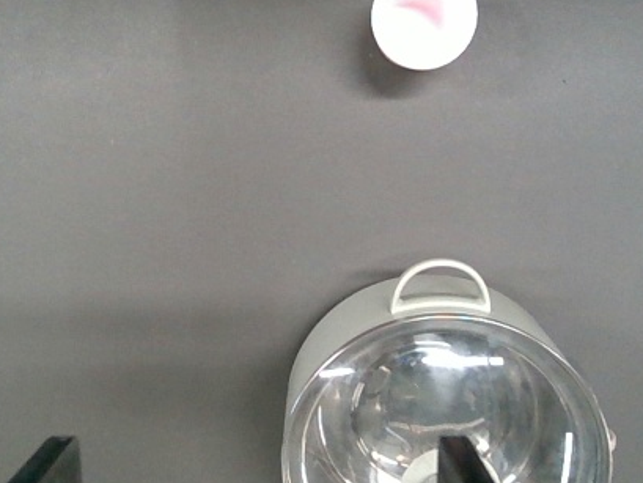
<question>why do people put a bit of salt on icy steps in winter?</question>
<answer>salt lowers the freezing point of water, so it helps melt the ice.</answer>
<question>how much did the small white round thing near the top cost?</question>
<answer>i can't tell its price from a photo.</answer>
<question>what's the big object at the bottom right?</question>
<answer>a pot with a clear lid</answer>
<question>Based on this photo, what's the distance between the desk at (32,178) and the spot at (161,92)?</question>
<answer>149 millimeters</answer>
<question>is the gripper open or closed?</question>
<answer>it's open, with its two fingers well apart.</answer>
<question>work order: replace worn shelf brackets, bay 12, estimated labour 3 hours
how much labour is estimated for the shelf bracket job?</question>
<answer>3 hours</answer>
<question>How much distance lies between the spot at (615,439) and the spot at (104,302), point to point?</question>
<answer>505 millimeters</answer>
